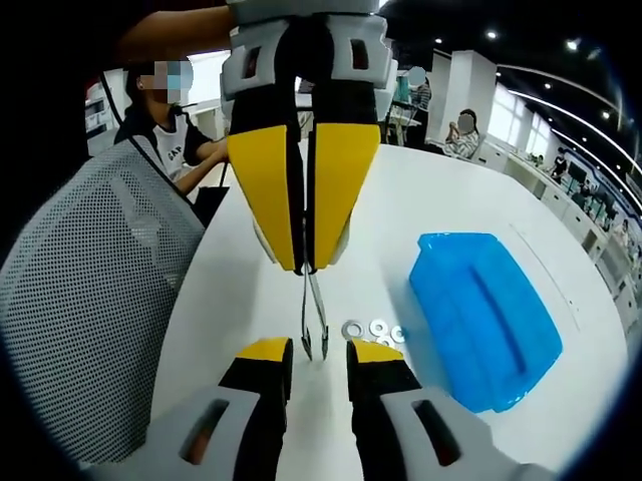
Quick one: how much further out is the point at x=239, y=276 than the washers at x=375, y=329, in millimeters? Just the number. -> 33
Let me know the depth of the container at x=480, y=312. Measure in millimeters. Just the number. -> 172
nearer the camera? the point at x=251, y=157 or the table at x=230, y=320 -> point at x=251, y=157
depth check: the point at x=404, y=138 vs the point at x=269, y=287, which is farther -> point at x=404, y=138
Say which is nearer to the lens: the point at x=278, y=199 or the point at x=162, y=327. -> point at x=278, y=199
